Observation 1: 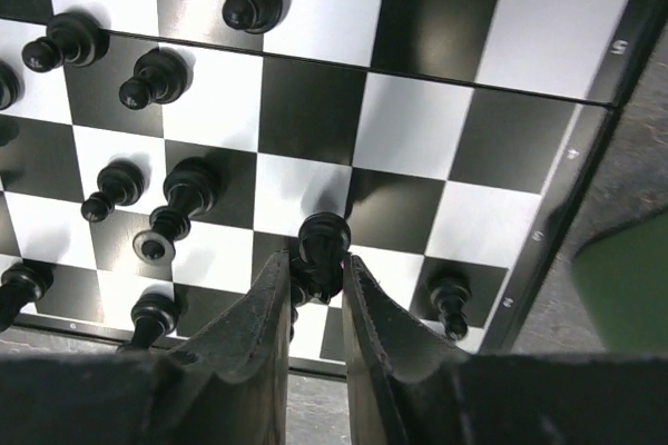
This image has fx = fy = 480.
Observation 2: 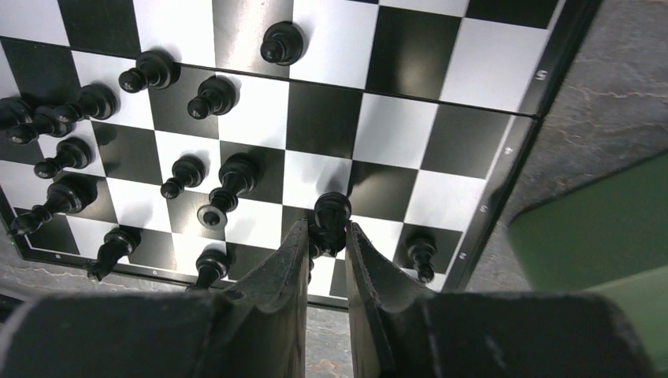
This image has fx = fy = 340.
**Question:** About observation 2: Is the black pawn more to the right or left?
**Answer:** Left

